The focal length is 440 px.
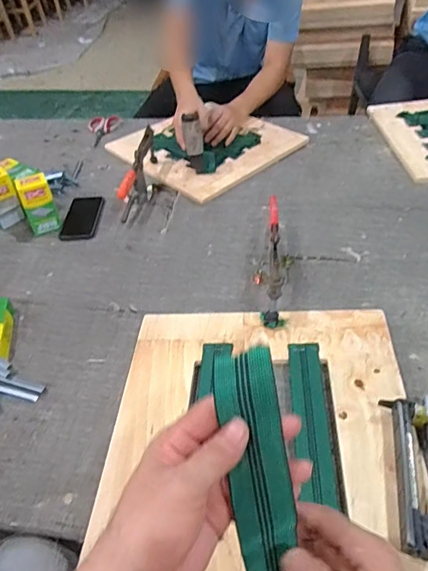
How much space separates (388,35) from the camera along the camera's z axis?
5.968 feet

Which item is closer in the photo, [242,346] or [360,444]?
[360,444]

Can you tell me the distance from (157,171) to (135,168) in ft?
0.41

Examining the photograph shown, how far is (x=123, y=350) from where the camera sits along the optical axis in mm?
727

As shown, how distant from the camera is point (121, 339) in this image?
74.6cm

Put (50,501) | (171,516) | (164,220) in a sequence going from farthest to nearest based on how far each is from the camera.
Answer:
1. (164,220)
2. (50,501)
3. (171,516)

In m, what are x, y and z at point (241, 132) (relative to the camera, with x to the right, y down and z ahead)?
(0.078, -0.432, 1.248)

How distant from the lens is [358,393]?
2.034ft

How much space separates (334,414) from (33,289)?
60.4 cm

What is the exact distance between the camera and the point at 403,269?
32.19 inches

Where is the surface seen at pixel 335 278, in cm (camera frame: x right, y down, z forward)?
(22.4, -1.3, 81.4)

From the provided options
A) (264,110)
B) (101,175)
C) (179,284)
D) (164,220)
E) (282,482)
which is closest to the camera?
(282,482)

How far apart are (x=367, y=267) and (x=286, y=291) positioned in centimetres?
16.4

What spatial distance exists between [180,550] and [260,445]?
8.9 cm

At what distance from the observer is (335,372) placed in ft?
2.14

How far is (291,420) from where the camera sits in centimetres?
32.4

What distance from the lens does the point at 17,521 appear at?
21.57 inches

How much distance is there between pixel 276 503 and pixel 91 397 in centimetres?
41.1

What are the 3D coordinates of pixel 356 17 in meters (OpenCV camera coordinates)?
(0.586, -1.107, 1.821)

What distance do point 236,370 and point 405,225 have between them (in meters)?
0.71

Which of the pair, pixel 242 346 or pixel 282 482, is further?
pixel 242 346

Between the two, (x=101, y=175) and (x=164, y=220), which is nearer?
(x=164, y=220)

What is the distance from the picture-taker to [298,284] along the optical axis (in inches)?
32.00
